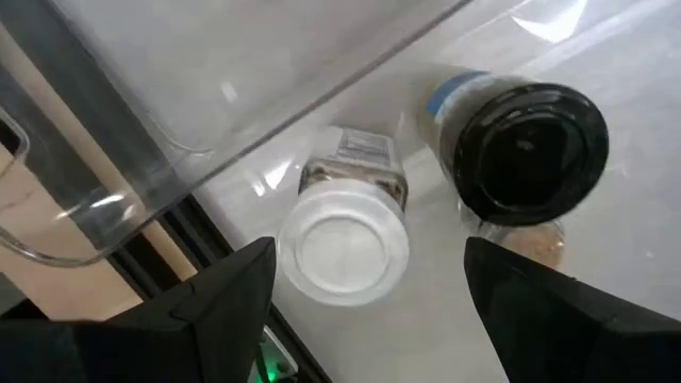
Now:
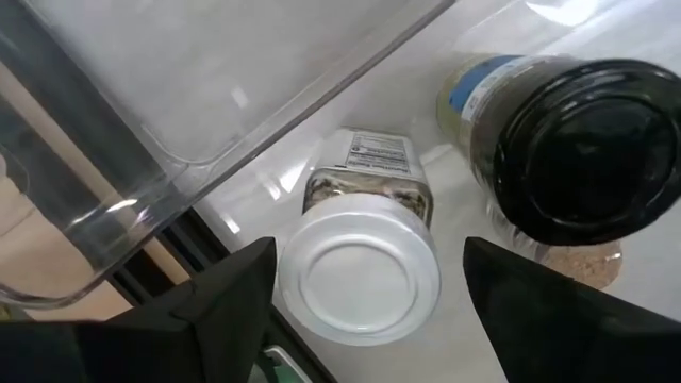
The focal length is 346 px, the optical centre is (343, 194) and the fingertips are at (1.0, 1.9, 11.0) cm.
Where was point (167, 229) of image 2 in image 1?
[168, 214]
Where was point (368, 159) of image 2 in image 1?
[355, 152]
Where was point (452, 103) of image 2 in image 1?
[429, 109]
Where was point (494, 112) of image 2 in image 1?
[458, 117]
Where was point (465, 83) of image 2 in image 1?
[440, 93]
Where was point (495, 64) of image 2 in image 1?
[465, 78]
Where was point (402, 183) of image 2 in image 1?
[383, 173]
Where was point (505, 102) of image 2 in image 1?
[467, 110]
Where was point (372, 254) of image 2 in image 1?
[356, 225]
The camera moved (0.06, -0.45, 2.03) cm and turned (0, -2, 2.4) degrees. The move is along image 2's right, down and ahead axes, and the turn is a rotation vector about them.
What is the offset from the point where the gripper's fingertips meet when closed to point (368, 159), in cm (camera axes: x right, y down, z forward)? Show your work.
Same point in image 1: (355, 152)
Lens distortion: small
Corrected for the turn = (355, 152) rotated by (0, 2, -2.4) degrees = (365, 151)
Disparity in y = 151 - 159 = -8 px, too small to triangulate
Depth by eye ~ 12.5 cm
Right of the camera = (x - centre x) * depth / focal length = (368 - 343) * 12.5 / 346 = 0.9 cm
Down from the camera = (y - centre y) * depth / focal length = (159 - 194) * 12.5 / 346 = -1.3 cm
From the fingertips = (right, down, depth) - fingertips = (0.9, -1.3, 12.5) - (1.0, 1.9, 11.0) = (-0.1, -3.2, 1.5) cm
Between the fingers? no
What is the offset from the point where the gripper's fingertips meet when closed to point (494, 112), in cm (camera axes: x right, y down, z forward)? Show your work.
Same point in image 1: (458, 117)
Lens distortion: small
Corrected for the turn = (458, 117) rotated by (0, 2, -2.4) degrees = (468, 111)
Disparity in x = 468 - 494 = -26 px
Pixels from centre = 468 - 343 = 125 px
Depth = (focal length * move right - pixels from centre * move ahead) / disparity = (346 * 0.06 - 125 * 2.03) / (-26) = (20.76 - 253.75) / (-26) = -232.99 / (-26) = 9.0 cm
Right of the camera = (x - centre x) * depth / focal length = (494 - 343) * 9.0 / 346 = 3.9 cm
Down from the camera = (y - centre y) * depth / focal length = (112 - 194) * 9.0 / 346 = -2.1 cm
From the fingertips = (right, down, depth) - fingertips = (3.9, -2.1, 9.0) - (1.0, 1.9, 11.0) = (2.9, -4.0, -2.0) cm
Between the fingers? no
